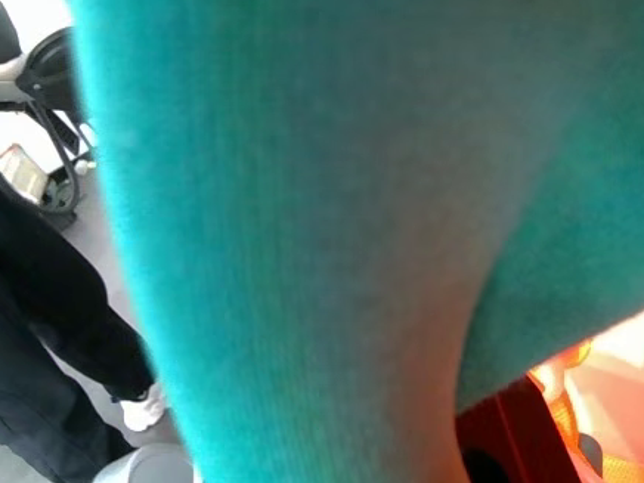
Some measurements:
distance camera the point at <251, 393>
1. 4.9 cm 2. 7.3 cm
1
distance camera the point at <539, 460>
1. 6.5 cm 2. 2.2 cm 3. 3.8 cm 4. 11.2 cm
1
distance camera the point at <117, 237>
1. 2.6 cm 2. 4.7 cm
2
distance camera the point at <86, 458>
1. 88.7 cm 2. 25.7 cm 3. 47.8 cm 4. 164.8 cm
1
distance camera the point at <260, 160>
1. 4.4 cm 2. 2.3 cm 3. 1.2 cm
1
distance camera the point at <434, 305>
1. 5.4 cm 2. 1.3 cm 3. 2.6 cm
1
